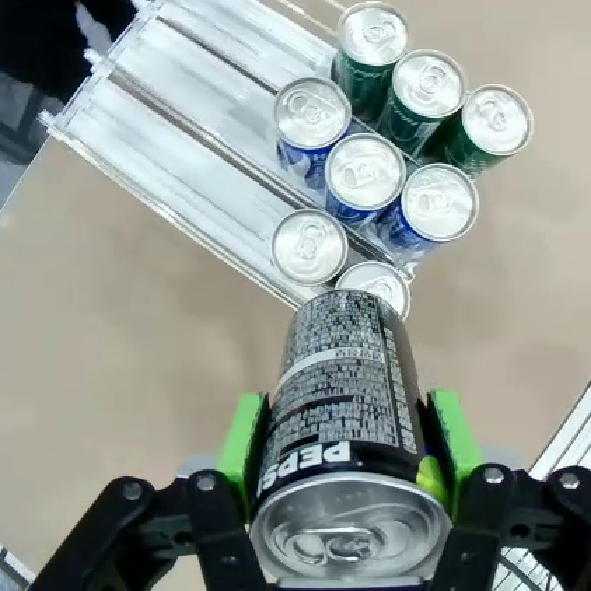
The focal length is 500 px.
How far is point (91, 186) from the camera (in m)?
0.449
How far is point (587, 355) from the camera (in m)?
0.474
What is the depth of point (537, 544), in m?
0.106
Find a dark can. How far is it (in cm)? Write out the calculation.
Position in the image: (371, 30)
Endpoints: (338, 48), (392, 69)
Size in the image = sqrt((392 - 338)^2 + (69 - 48)^2) = 58 px
True size ≈ 4.0 cm
Depth = focal length * true size / size in the image = 500 * 4.0 / 58 = 34.5 cm
